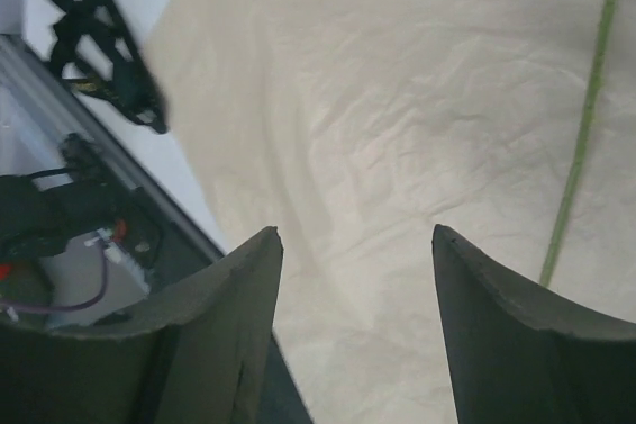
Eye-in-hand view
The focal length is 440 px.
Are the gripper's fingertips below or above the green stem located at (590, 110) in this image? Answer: In the image, the gripper's fingertips are below the green stem located at (590, 110).
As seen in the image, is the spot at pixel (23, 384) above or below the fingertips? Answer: The spot at pixel (23, 384) appears below the fingertips in the image.
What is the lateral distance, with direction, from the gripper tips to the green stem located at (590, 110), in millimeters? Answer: Roughly 121 millimeters right for the green stem located at (590, 110).
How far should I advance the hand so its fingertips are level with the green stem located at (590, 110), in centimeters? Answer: Still 9.3 centimeters.
